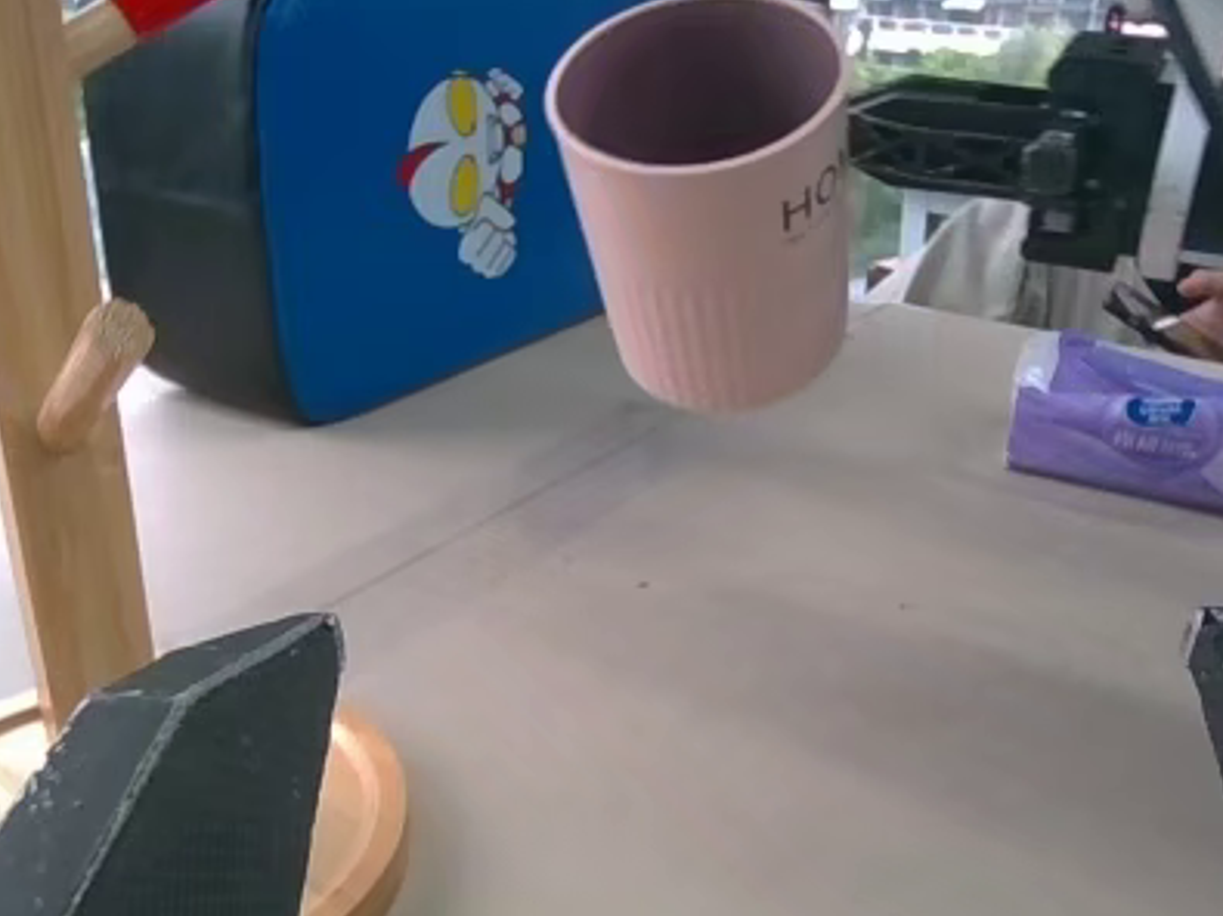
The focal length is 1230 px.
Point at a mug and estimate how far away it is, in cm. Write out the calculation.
Pixel: (701, 103)
Edges: (587, 239), (842, 163)
Size in pixels = √((842 − 587)² + (239 − 163)²) = 266 px
Physical size ≈ 6.6 cm
Depth = focal length × physical size / size in pixels = 1230 × 6.6 / 266 = 30.5 cm
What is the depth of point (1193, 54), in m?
0.287
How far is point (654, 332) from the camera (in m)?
0.328
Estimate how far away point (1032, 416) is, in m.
0.480
